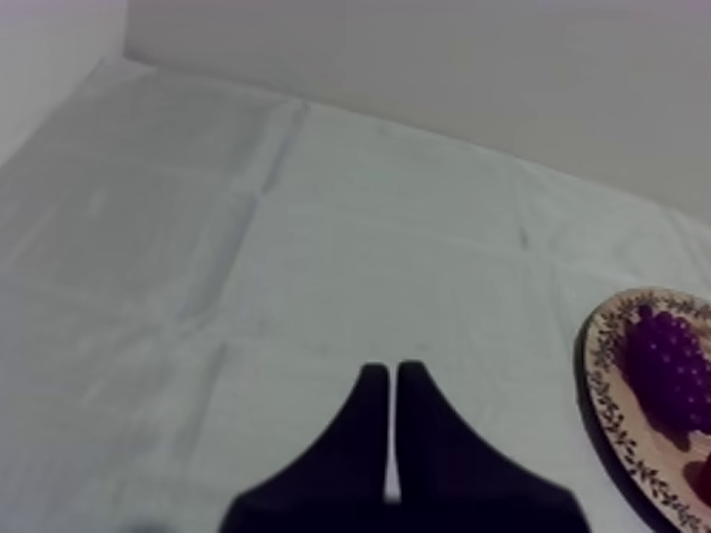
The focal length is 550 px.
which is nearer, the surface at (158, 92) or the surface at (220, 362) The surface at (220, 362).
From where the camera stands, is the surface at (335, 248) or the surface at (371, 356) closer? The surface at (371, 356).
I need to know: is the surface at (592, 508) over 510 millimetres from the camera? No.
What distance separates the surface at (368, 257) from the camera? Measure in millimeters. 460 millimetres.
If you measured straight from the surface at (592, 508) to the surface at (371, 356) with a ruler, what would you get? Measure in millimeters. 188 millimetres.
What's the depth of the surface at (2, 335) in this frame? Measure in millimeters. 309 millimetres.
